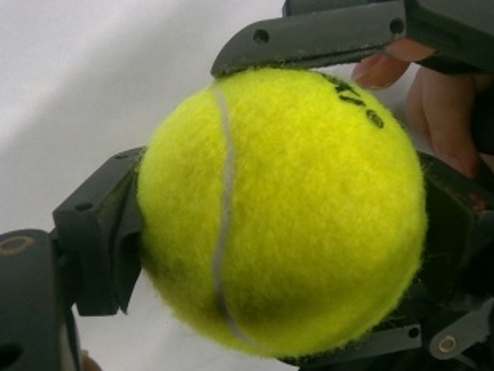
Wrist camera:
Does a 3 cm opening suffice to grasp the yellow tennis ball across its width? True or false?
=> false
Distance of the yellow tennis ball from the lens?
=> 6.3 cm
